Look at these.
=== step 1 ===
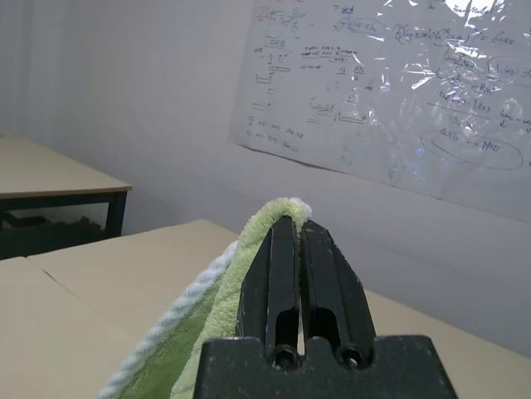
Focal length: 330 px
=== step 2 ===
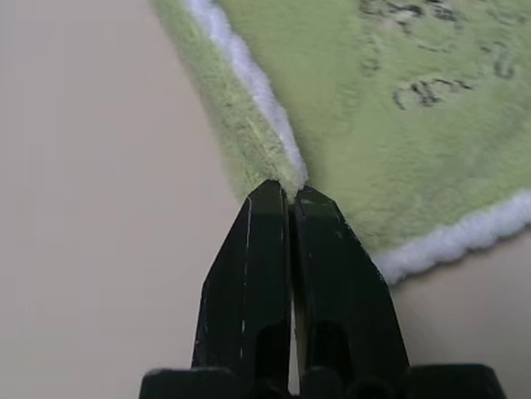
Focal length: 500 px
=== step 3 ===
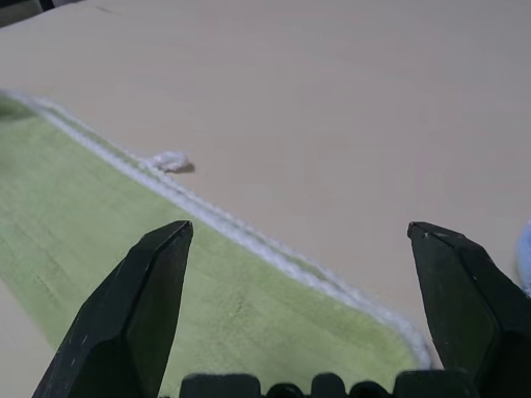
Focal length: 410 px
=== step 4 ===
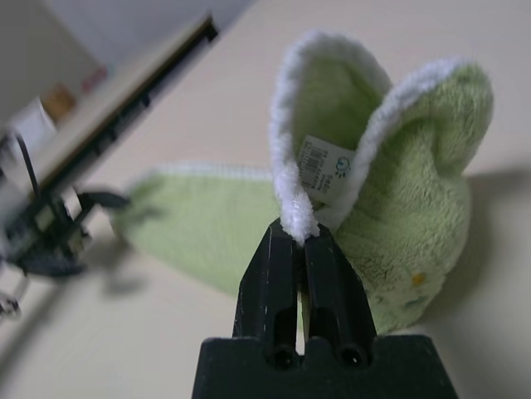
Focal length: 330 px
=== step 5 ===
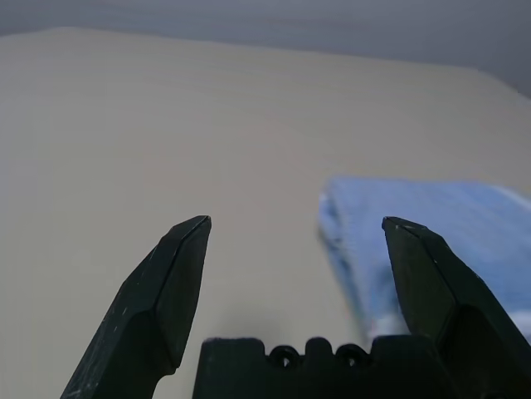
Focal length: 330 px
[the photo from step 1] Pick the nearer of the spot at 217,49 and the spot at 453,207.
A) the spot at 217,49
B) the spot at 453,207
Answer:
B) the spot at 453,207
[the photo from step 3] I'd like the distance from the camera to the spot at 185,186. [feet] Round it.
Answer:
1 ft
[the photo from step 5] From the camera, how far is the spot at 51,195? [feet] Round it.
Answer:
1 ft
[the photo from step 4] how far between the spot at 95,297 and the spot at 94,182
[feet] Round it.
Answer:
1 ft
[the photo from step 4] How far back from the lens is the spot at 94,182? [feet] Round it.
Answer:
2 ft
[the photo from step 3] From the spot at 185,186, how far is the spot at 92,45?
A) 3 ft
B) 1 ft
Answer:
B) 1 ft
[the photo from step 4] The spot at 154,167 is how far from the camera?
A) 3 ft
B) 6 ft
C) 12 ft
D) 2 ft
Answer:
D) 2 ft
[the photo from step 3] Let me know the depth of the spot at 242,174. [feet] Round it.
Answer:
1 ft
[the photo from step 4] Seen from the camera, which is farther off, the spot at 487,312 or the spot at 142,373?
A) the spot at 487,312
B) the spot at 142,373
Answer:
B) the spot at 142,373
